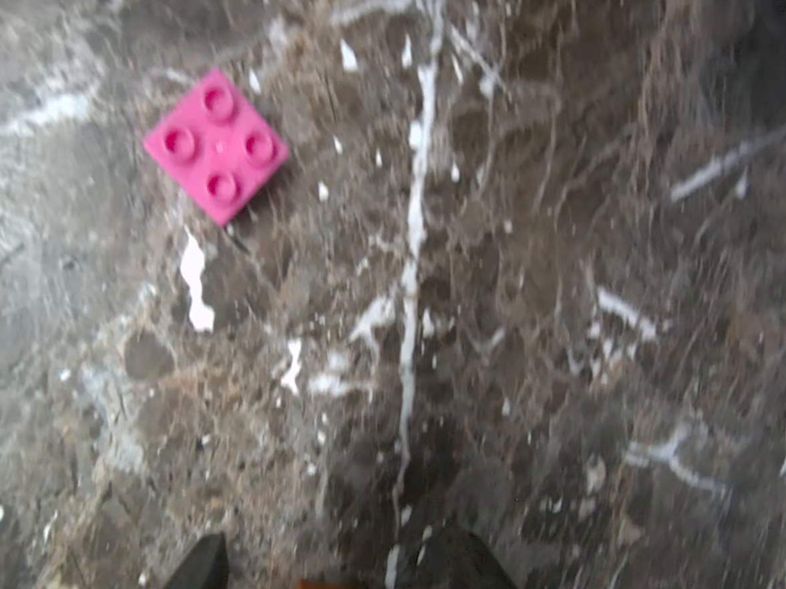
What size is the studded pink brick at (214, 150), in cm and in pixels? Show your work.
True span ≈ 3.2 cm
Opposite edges: (179, 185), (256, 111)
Span in pixels = √((256 − 179)² + (185 − 111)²) = 107 px
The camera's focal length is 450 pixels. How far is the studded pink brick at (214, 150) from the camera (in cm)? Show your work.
Distance from the camera = focal length × true span / span in pixels = 450 × 3.2 / 107 = 13.5 cm
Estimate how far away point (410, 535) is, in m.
0.19
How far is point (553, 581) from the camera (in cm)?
20.9
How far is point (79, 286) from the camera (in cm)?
15.0
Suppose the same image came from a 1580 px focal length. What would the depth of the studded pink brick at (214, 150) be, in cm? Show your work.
Distance from the camera = focal length × true span / span in pixels = 1580 × 3.2 / 107 = 47.3 cm
